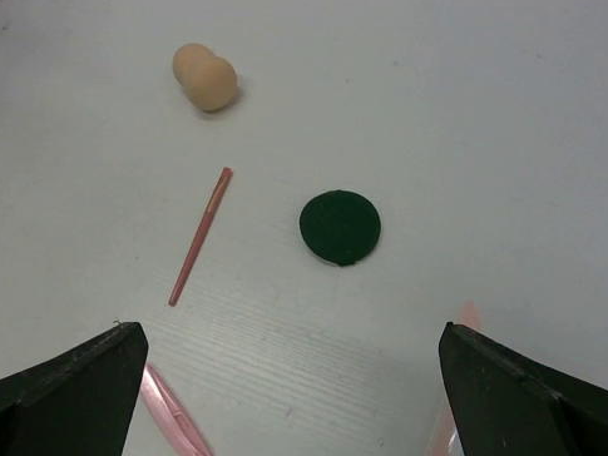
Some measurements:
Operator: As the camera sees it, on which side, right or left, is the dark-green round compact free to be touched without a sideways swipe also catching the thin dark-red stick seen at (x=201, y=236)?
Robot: right
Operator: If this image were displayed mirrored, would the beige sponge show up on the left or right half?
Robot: right
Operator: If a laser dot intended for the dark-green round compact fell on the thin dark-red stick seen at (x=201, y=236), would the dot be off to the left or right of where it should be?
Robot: left
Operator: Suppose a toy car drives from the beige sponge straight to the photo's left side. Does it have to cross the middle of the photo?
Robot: no
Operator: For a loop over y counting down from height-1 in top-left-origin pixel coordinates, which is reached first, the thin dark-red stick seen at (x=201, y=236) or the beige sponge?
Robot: the thin dark-red stick
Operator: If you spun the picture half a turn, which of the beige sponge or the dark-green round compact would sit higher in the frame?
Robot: the dark-green round compact
